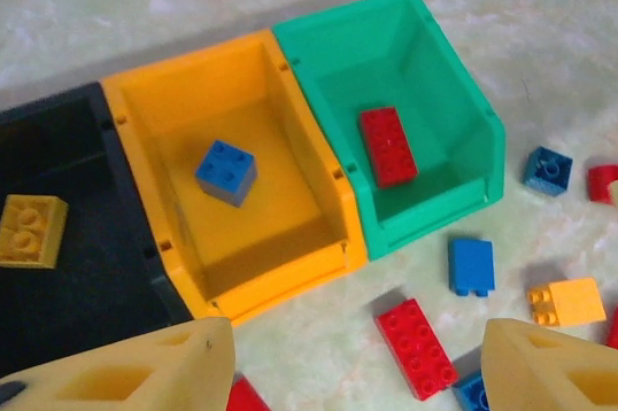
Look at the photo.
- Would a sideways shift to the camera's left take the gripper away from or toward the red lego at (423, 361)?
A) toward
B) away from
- B
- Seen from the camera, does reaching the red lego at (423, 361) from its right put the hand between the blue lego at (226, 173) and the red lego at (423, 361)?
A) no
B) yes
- A
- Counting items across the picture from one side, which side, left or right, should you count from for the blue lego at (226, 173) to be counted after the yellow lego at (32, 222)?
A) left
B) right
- A
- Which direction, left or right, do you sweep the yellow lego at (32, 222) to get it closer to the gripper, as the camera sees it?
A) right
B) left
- A
